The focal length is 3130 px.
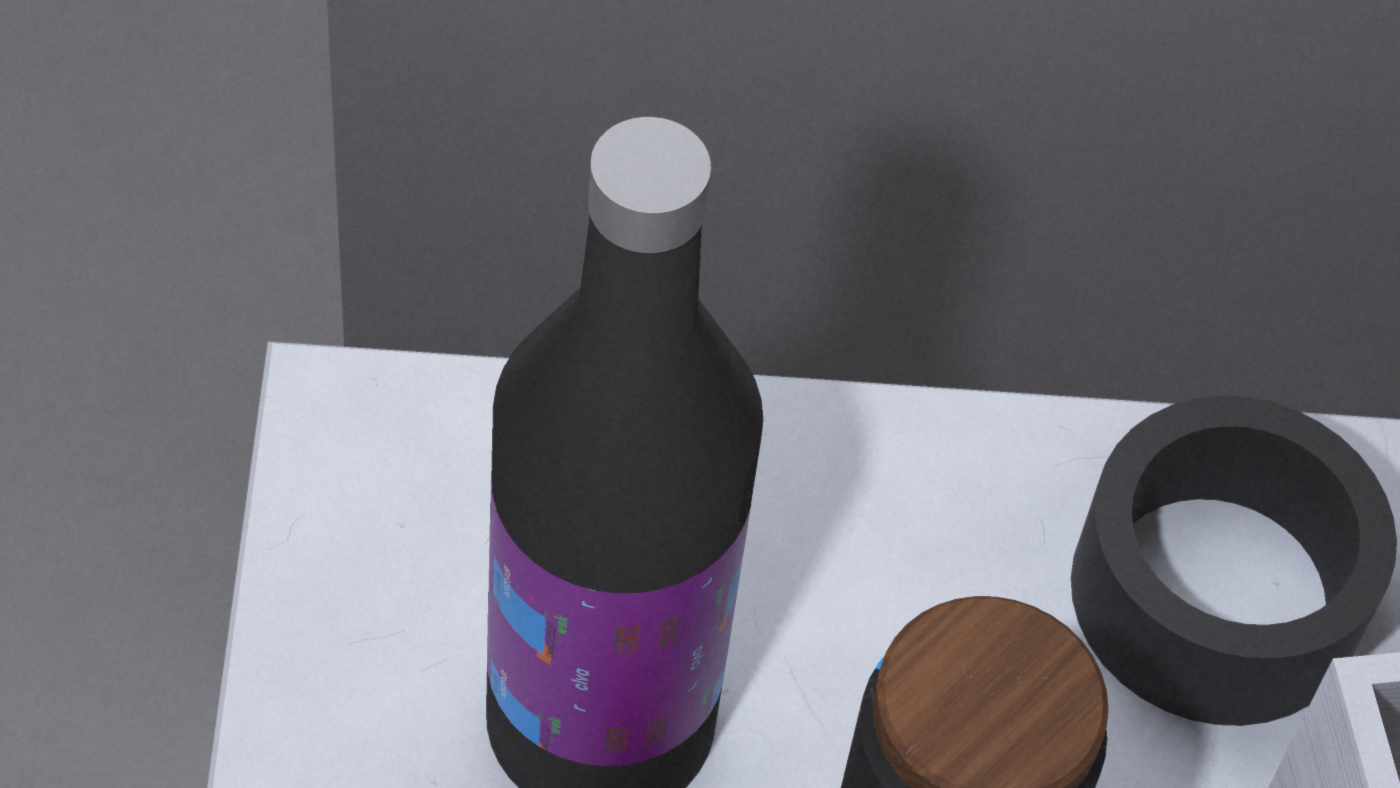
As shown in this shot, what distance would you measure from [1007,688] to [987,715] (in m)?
0.011

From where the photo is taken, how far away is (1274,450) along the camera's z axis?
106.0 centimetres

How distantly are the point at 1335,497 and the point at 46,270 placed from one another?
1.326 m

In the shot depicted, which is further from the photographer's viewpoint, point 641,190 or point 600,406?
point 600,406

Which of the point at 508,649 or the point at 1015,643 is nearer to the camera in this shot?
the point at 1015,643

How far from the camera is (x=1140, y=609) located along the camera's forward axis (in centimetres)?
101.3

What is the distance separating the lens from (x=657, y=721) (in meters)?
0.959

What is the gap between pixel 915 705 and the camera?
2.875 ft

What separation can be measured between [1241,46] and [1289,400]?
0.286 metres

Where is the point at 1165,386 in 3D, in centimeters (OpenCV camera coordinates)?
(23.6, -0.4, 158.3)

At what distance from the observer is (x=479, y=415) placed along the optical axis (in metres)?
1.092

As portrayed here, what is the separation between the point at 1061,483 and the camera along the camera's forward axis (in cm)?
109.3

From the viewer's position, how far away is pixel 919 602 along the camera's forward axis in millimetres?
1063

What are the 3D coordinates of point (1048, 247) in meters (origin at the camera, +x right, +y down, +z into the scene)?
(0.166, -0.070, 1.486)

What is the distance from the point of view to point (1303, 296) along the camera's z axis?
151.2cm

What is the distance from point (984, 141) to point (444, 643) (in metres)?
0.477

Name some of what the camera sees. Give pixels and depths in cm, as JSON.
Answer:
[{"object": "bottle", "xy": [620, 493], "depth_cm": 84.9}]
